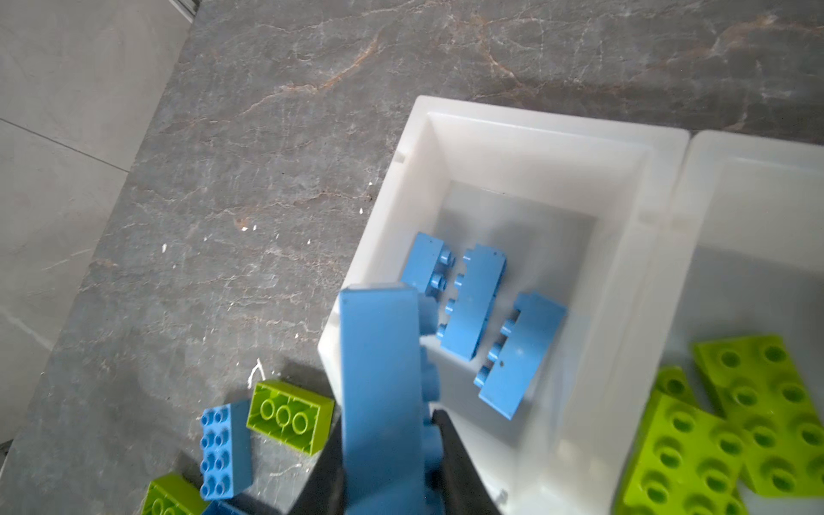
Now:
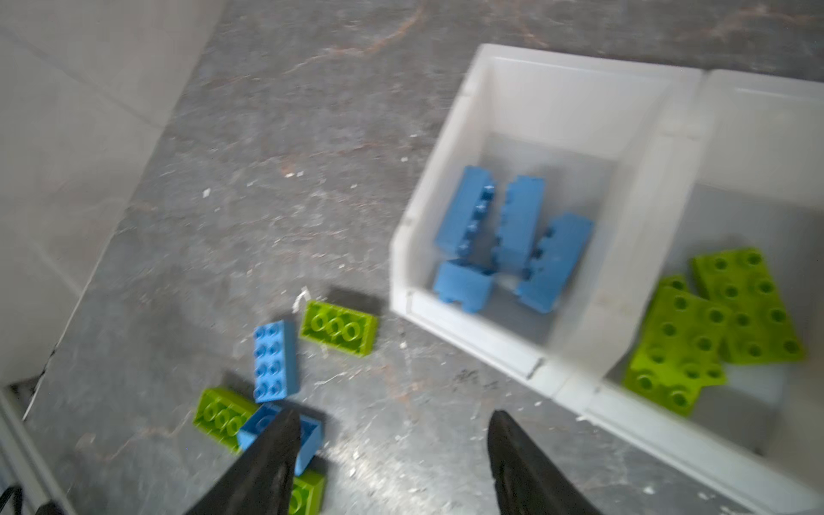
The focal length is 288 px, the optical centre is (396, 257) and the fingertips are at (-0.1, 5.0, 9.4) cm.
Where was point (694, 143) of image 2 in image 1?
[681, 231]
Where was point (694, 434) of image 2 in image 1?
out of view
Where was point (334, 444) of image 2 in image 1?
out of view
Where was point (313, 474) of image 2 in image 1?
out of view
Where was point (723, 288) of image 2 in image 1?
[737, 393]
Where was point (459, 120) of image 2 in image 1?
[393, 189]
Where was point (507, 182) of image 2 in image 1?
[466, 246]
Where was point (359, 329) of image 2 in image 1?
[309, 420]
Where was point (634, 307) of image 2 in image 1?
[616, 451]
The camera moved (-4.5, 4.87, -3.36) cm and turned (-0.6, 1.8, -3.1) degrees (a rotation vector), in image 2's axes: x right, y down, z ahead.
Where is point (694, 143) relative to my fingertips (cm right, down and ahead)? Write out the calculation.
Same point in image 1: (681, 231)
Lens distortion: small
Without the rotation = (681, 231) rotated by (0.6, -1.8, 3.1) degrees = (665, 244)
Parallax in y = 244 - 143 = 101 px
Pixels from centre = 244 - 257 = -13 px
Depth = (focal length * move down - pixels from centre * move ahead) / parallax = (288 * 4.87 - (-13) * (-3.36)) / 101 = (1402.56 - 43.68) / 101 = 1358.88 / 101 = 13.5 cm
Right of the camera: about 14.0 cm
Down from the camera: about -5.0 cm
From the fingertips = (right, down, depth) - fingertips = (14.0, -5.0, 13.5) - (-0.1, 5.0, 9.4) = (14.1, -10.0, 4.1) cm
Between the fingers? no
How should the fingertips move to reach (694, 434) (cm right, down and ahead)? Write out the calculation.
Same point in image 1: out of view, so can't triangulate
Estimated depth: about 14.4 cm
Right of the camera: about 15.0 cm
Down from the camera: about 8.3 cm
From the fingertips = (right, down, depth) - fingertips = (15.0, 8.3, 14.4) - (-0.1, 5.0, 9.4) = (15.1, 3.3, 5.0) cm
Between the fingers? no
